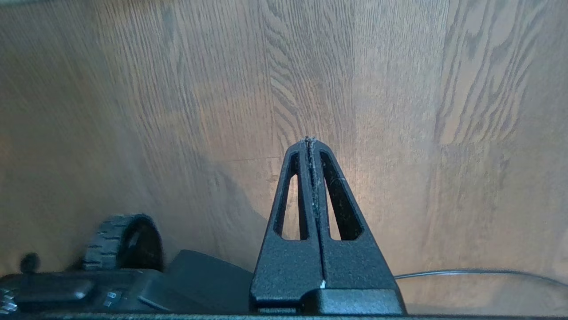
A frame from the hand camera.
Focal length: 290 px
1. What distance separates the spot at (136, 296) from the spot at (336, 58) in inches? Return JSON.
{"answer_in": 16.2}
2. What is the depth value of the spot at (136, 296) in inches? Return JSON.
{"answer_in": 13.9}
3. How far is it from the wheel at (124, 242) over to the spot at (75, 36) in inches? Return JSON.
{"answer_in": 12.5}
4. which is deeper the spot at (75, 36) or the spot at (508, 188)
Return JSON.
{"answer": "spot at (508, 188)"}
5. what is distance between the spot at (133, 98) and the spot at (407, 138)
Give it in inches. Return JSON.
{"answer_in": 17.2}
6. From the camera, how far is the spot at (407, 138) in inches? Return JSON.
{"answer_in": 17.8}
